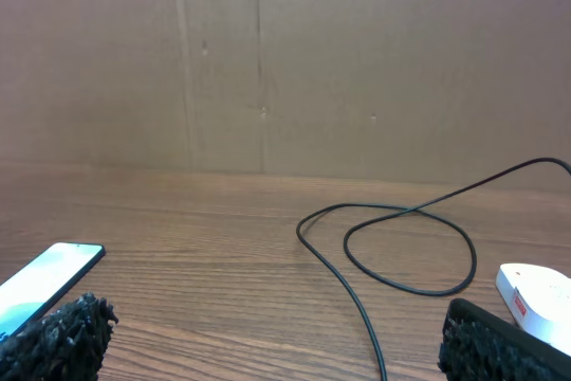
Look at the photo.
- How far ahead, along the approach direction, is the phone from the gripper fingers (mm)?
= 210
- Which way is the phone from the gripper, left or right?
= left
